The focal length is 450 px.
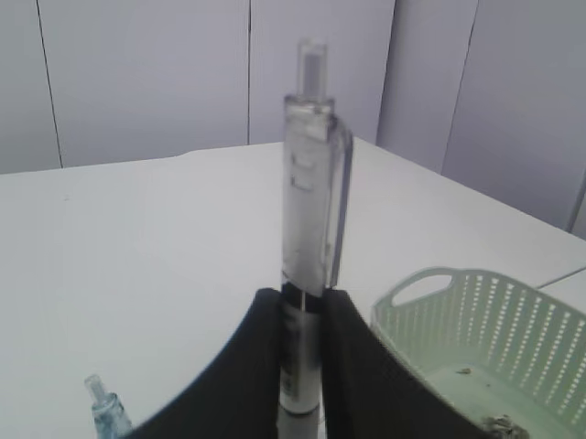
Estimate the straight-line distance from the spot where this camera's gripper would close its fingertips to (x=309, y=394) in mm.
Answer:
19

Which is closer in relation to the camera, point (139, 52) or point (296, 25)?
point (139, 52)

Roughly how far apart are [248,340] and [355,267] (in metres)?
0.47

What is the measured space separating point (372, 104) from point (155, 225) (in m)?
0.77

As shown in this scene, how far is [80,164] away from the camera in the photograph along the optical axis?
0.91 m

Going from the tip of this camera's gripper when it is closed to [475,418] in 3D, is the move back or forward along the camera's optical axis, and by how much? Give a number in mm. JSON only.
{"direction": "forward", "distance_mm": 237}

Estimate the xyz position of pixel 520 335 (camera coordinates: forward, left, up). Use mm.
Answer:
(380, -189, -109)

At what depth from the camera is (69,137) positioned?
0.88 m

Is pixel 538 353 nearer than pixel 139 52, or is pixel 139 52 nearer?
pixel 538 353

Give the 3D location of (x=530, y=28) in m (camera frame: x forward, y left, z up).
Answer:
(0.897, -0.467, 0.348)

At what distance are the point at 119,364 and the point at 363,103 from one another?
3.127 feet

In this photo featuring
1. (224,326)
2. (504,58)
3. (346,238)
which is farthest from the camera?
(504,58)

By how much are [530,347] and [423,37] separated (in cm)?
91.3

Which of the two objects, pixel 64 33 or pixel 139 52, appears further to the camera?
pixel 139 52

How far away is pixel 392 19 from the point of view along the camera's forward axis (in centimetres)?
113.6

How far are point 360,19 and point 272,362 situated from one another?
1.11 meters

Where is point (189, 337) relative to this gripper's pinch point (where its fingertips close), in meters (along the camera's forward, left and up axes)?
(0.295, 0.097, -0.091)

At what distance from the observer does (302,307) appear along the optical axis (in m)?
0.11

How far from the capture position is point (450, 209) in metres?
0.73

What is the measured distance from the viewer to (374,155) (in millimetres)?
963

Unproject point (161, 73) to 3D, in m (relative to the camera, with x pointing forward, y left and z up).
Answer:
(0.917, 0.268, 0.266)

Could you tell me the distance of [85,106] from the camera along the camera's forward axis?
0.87 m

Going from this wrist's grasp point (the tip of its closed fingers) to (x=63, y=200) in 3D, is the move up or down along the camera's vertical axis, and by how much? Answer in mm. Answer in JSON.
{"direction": "up", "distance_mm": 38}

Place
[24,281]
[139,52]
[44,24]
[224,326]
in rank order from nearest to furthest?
[224,326]
[24,281]
[44,24]
[139,52]

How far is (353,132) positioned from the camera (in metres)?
1.20

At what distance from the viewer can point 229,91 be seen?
3.267 feet

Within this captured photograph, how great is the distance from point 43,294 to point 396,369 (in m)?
0.47
